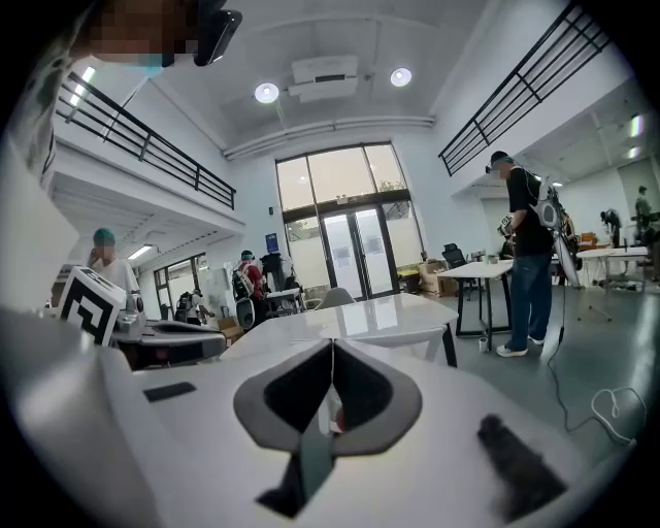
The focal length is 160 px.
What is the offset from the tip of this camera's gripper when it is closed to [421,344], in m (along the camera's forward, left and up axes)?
(0.257, -0.244, -0.165)

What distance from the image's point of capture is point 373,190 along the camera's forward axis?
377.2 centimetres

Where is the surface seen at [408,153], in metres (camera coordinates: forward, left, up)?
(3.462, -2.037, 3.038)

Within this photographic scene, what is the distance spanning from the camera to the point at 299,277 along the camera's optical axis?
3.81m

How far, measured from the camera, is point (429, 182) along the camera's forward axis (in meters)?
3.42

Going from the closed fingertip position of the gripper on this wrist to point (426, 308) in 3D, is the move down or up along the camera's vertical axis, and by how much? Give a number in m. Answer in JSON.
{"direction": "down", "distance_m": 0.181}

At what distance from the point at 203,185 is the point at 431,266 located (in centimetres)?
515.6

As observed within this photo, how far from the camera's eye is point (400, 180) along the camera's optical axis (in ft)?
12.35

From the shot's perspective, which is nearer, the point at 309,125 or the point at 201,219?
the point at 201,219

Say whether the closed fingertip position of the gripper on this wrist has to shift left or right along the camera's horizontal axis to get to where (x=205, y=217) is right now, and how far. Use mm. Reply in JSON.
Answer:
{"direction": "left", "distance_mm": 2488}

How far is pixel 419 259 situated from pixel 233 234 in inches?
186.12

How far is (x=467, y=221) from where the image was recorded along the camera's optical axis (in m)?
3.32

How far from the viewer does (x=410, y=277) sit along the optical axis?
11.488 feet

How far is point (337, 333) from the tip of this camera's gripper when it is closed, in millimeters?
656

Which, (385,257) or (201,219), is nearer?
(201,219)

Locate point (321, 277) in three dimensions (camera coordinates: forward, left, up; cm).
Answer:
(380.2, 31.0, -32.4)

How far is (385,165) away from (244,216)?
398.3 centimetres

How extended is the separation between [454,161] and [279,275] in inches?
204.62

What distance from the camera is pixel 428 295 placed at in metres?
3.10

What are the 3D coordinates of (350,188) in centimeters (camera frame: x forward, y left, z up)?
(378.5, -42.1, 198.6)

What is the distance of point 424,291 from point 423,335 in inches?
143.64

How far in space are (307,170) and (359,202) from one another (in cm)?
166.6

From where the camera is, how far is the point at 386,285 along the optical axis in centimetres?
376.6

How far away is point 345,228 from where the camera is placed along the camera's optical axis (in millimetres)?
3822
